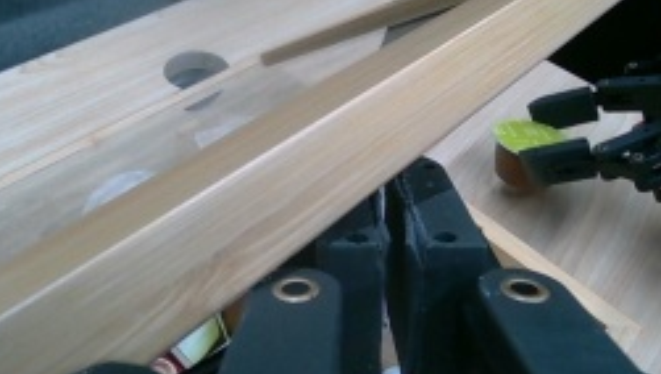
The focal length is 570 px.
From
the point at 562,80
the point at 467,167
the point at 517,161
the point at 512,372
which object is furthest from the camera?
the point at 562,80

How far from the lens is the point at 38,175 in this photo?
0.819 ft

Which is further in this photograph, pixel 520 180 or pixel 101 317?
pixel 520 180

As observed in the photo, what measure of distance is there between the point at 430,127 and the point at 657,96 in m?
0.303

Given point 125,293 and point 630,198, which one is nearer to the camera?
point 125,293

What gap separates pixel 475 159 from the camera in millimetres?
415

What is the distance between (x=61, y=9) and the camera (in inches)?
60.53

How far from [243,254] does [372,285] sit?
19mm

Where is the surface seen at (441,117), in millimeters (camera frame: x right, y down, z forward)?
(18, -11, 93)

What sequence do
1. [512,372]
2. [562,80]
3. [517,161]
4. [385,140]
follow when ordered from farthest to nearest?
[562,80], [517,161], [385,140], [512,372]

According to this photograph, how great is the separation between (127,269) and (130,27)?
0.446 metres

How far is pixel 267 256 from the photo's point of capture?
0.077 m

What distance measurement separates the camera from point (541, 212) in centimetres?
38.9

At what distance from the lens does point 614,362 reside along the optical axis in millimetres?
58

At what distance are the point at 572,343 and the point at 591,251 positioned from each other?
34.3 centimetres

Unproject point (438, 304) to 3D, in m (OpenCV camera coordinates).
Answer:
(0.015, 0.016, 0.079)

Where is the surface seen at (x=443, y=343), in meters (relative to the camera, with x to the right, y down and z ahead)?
(0.016, 0.022, 0.081)

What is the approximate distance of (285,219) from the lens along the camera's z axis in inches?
3.07

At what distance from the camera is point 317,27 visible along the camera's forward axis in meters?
0.502

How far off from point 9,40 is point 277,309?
1.624 meters

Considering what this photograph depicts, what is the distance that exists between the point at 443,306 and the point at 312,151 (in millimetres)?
28

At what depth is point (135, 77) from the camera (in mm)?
424

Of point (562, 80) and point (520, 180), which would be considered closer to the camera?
point (520, 180)
